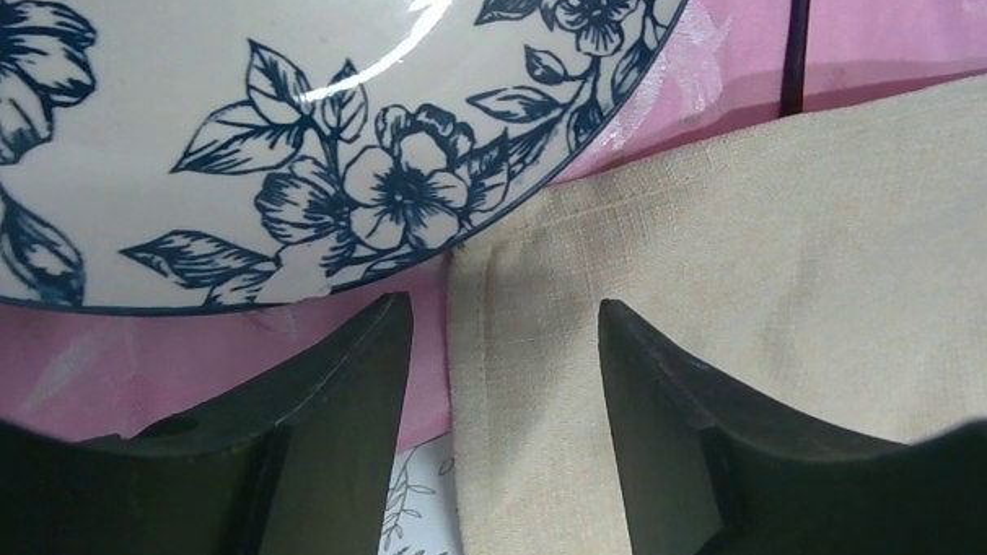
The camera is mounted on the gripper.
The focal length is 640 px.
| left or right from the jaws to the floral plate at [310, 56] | Left |
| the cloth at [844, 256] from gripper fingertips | 15.0 cm |
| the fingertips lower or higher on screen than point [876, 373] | Higher |
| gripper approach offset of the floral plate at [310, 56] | 3.0 cm |
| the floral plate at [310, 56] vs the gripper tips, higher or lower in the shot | Higher |
